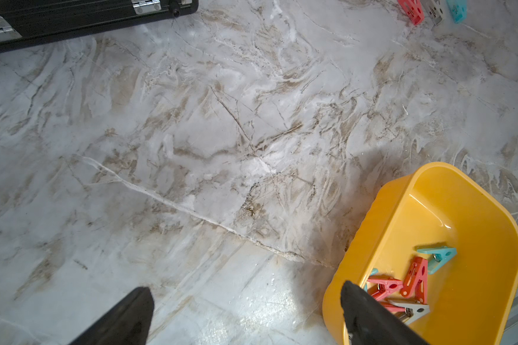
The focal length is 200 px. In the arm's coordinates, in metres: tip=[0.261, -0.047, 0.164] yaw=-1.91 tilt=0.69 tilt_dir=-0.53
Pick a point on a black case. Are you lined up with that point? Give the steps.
Black case: at (19, 23)
Spot straight below the gripper: (229, 253)
Error right in the image ≈ -0.229 m
Error up in the image ≈ 0.232 m
Image right, in the arm's axes = (cos(yaw), sin(yaw)) = (cos(-1.91), sin(-1.91)) = (-0.333, -0.943)
Image up, in the arm's axes = (-sin(yaw), cos(yaw)) = (0.943, -0.333)
Move = error right * image right + error up * image up = -0.229 * (-0.333, -0.943) + 0.232 * (0.943, -0.333) = (0.295, 0.139) m
Target = tip + move = (0.261, -0.047) + (0.295, 0.139) = (0.556, 0.092) m
Distance to move = sqrt(0.295^2 + 0.139^2) = 0.326 m
Lined up (within 0.02 m)? 0.326 >= 0.02, so no
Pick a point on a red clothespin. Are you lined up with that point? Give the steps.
Red clothespin: at (416, 277)
Spot straight below the gripper: (229, 253)
Error right in the image ≈ 0.248 m
Error up in the image ≈ -0.033 m
Image right, in the arm's axes = (cos(yaw), sin(yaw)) = (cos(-1.91), sin(-1.91)) = (-0.333, -0.943)
Image up, in the arm's axes = (-sin(yaw), cos(yaw)) = (0.943, -0.333)
Move = error right * image right + error up * image up = 0.248 * (-0.333, -0.943) + (-0.033) * (0.943, -0.333) = (-0.114, -0.223) m
Target = tip + move = (0.261, -0.047) + (-0.114, -0.223) = (0.147, -0.270) m
Distance to move = sqrt((-0.114)^2 + (-0.223)^2) = 0.250 m
Lined up (within 0.02 m)? 0.250 >= 0.02, so no
